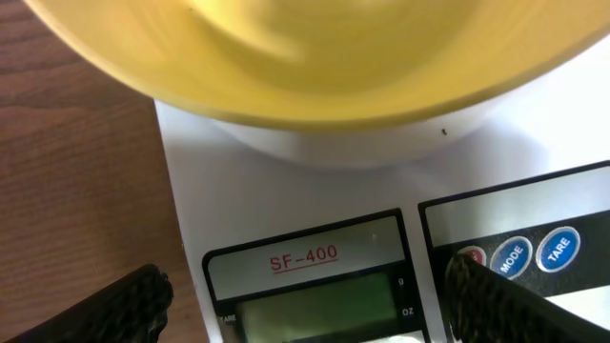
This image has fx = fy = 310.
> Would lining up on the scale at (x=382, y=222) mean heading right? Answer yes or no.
yes
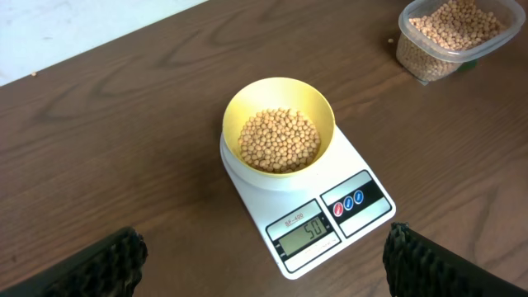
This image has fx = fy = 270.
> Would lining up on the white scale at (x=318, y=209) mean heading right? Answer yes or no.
yes
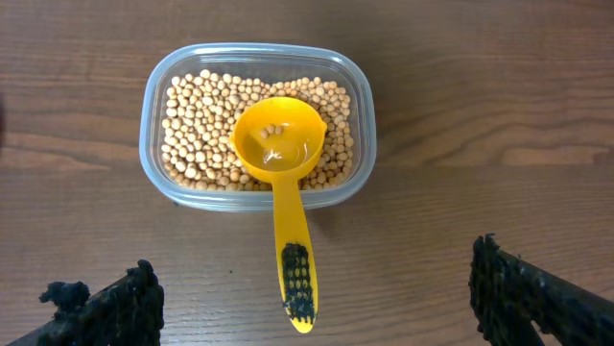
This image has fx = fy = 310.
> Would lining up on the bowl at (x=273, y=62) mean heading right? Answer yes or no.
no
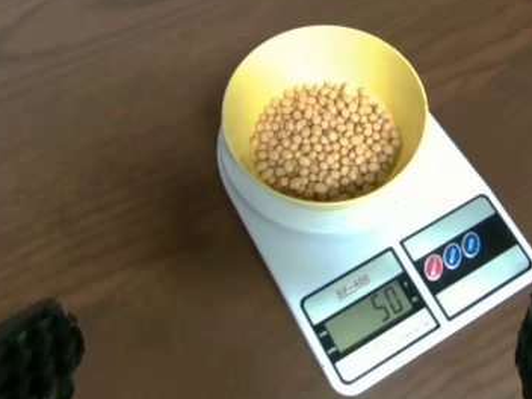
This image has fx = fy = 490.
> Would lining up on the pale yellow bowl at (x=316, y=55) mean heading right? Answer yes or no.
yes
